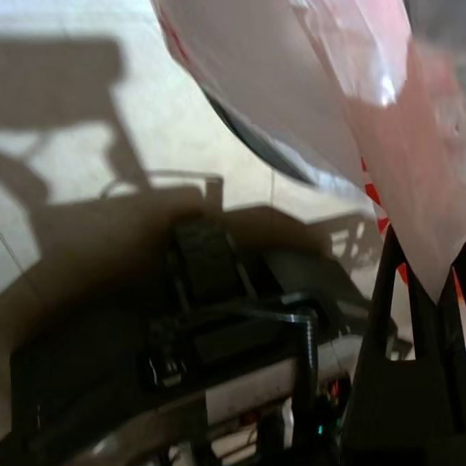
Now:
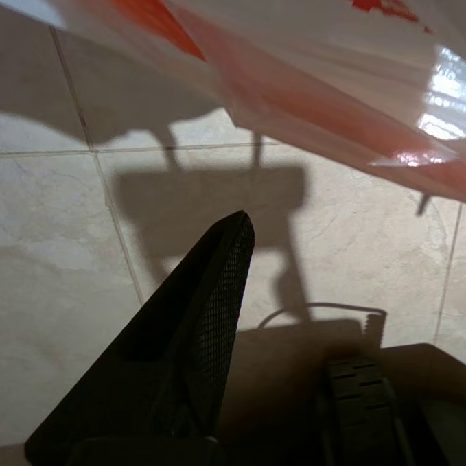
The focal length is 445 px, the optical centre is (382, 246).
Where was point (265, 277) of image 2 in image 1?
[96, 149]
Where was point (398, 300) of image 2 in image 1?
[233, 166]
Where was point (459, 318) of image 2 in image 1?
[290, 180]
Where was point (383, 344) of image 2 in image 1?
[224, 207]
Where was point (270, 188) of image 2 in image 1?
[85, 61]
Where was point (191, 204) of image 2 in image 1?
out of view
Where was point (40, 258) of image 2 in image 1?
out of view
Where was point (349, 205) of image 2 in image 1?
[171, 79]
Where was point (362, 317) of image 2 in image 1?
[200, 184]
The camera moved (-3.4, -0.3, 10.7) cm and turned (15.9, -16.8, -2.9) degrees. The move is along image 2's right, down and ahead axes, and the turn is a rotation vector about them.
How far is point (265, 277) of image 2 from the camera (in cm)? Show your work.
Match in image 1: (96, 149)
Lens distortion: small
Without the rotation = (96, 149) rotated by (-15.9, 16.8, 2.9) degrees = (261, 270)
Shift in y = 270 − 277 = -7 px, too small to triangulate
Depth ≈ 43.0 cm
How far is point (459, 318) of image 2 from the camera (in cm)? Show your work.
Match in image 1: (290, 180)
Lens distortion: small
Without the rotation = (290, 180) rotated by (-15.9, 16.8, 2.9) degrees = (423, 304)
Shift in x = 423 − 459 = -36 px
Pixels from centre = 423 − 382 = 41 px
Depth = (focal length × move right − pixels from centre × move ahead) ÷ shift = (445 × (-3.4) − 41 × 10.7) ÷ (-36) = (-1513 − 438.7) ÷ (-36) = -1951.7 ÷ (-36) = 54.2 cm
